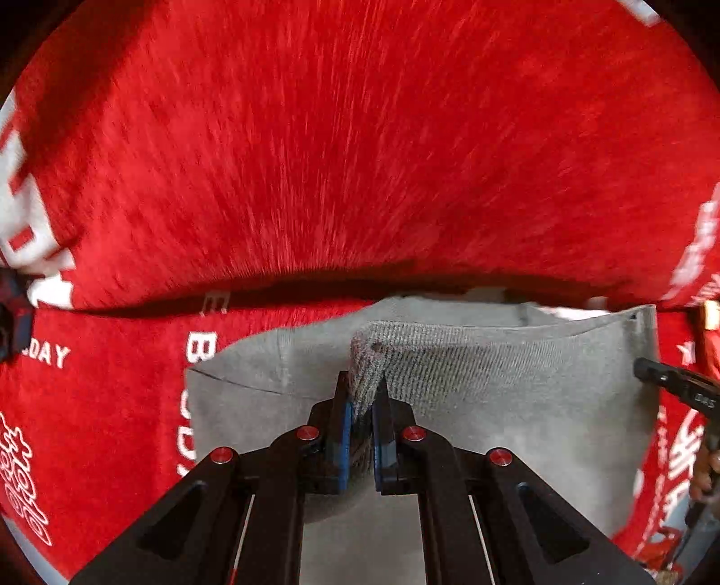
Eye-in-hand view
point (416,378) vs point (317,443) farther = Point (416,378).
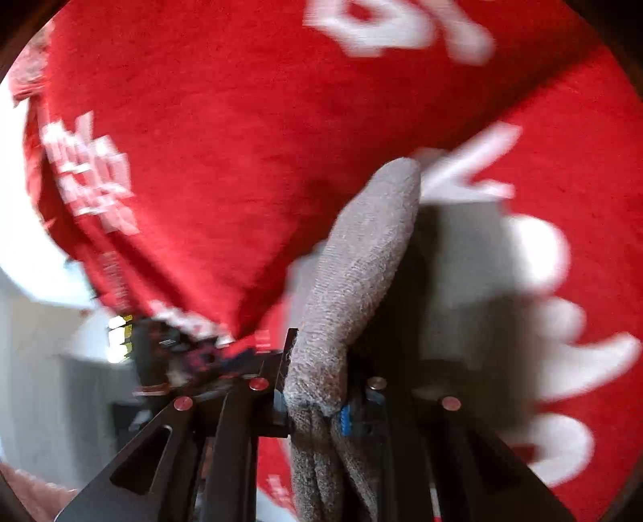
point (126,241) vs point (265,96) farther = Point (126,241).
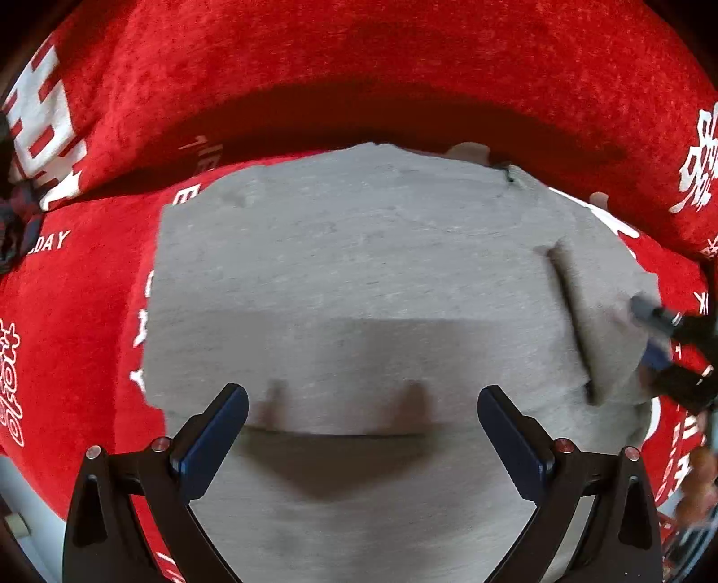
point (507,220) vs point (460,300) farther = Point (507,220).
